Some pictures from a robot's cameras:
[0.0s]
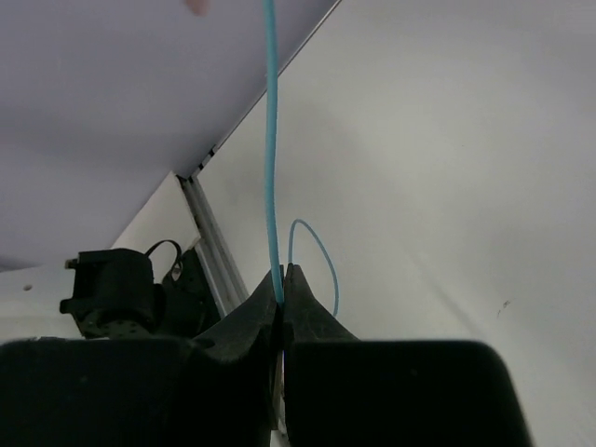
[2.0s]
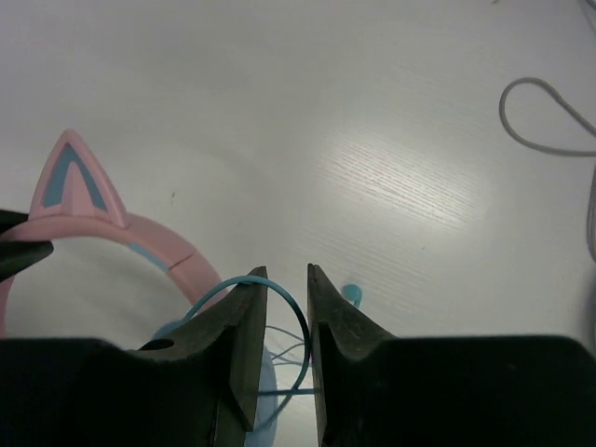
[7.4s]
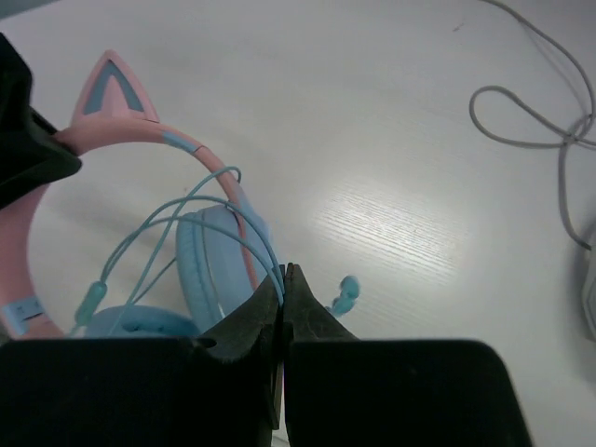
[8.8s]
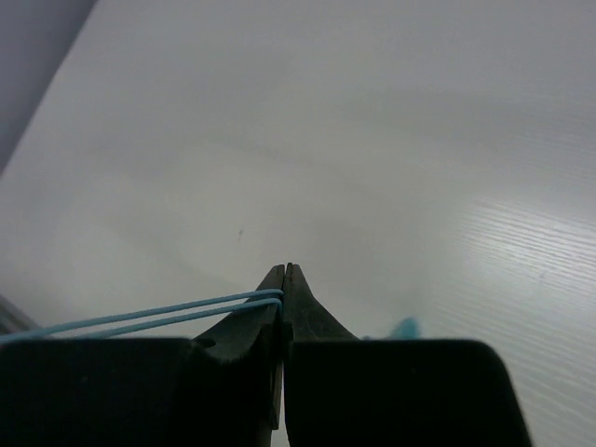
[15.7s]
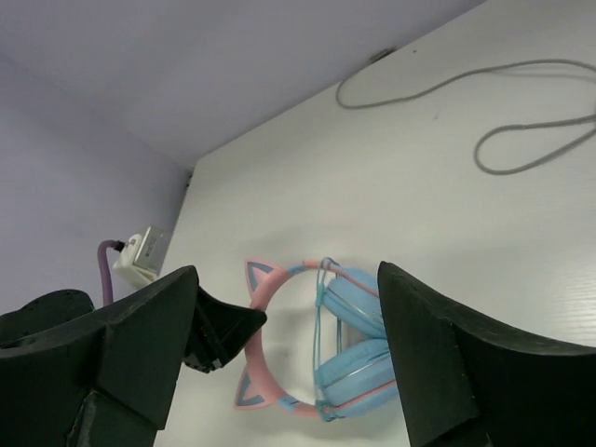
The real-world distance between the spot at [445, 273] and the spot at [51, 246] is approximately 29.7 inches.
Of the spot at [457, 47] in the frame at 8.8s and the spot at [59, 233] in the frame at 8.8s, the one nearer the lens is the spot at [457, 47] in the frame at 8.8s.
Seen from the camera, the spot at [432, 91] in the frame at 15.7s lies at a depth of 20.8 inches.
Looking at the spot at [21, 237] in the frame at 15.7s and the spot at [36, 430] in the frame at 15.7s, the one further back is the spot at [21, 237] in the frame at 15.7s.
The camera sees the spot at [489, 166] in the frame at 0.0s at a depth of 11.3 inches.
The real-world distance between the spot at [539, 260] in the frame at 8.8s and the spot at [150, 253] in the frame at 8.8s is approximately 13.9 inches.
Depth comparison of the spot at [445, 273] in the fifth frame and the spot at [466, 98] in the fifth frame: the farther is the spot at [466, 98] in the fifth frame.
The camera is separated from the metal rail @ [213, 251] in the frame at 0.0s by 18.9 inches.
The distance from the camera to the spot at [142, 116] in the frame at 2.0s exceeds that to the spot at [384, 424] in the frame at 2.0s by 12.6 inches.
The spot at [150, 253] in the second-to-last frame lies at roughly 15.3 inches from the camera.
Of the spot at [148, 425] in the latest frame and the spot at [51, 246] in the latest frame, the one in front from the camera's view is the spot at [148, 425] in the latest frame.
